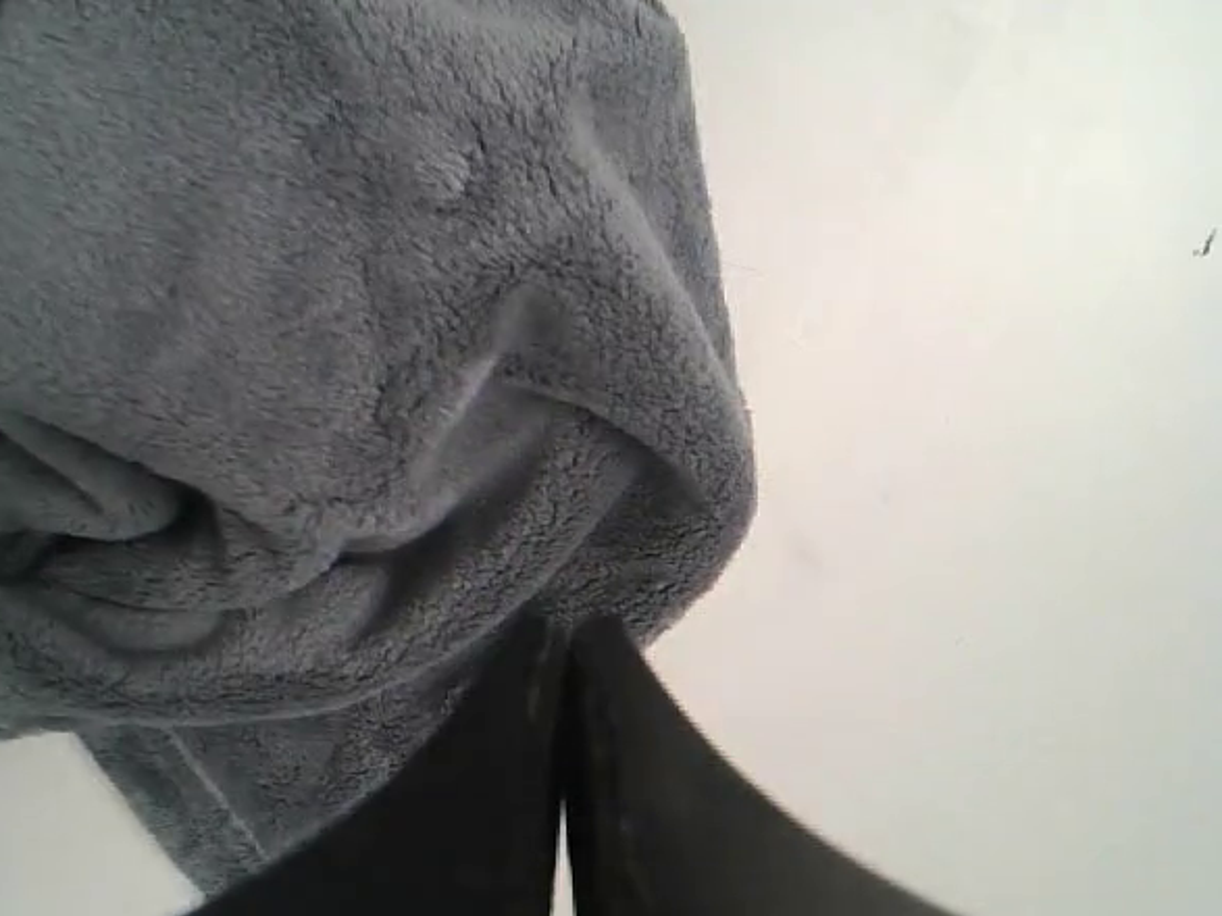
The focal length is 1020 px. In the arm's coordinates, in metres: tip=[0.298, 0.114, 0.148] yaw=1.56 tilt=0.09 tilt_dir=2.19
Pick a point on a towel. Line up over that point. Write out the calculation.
Towel: at (309, 336)
Spot straight below the gripper: (515, 448)
Gap right in the picture ≈ -0.039 m
Gap up in the picture ≈ 0.034 m
Picture right, in the arm's axes = (cos(yaw), sin(yaw)) = (cos(1.56), sin(1.56)) = (0.011, 1.000)
Picture up, in the arm's axes = (-sin(yaw), cos(yaw)) = (-1.000, 0.011)
Move = gap right · picture right + gap up · picture up = -0.039 · (0.011, 1.000) + 0.034 · (-1.000, 0.011) = (-0.034, -0.039) m
Goal = tip + move = (0.298, 0.114) + (-0.034, -0.039) = (0.264, 0.075) m
Distance to move = √((-0.034)² + (-0.039)²) = 0.052 m
Lined up before the move (within 0.02 m)? 0.052 ≥ 0.02, so no
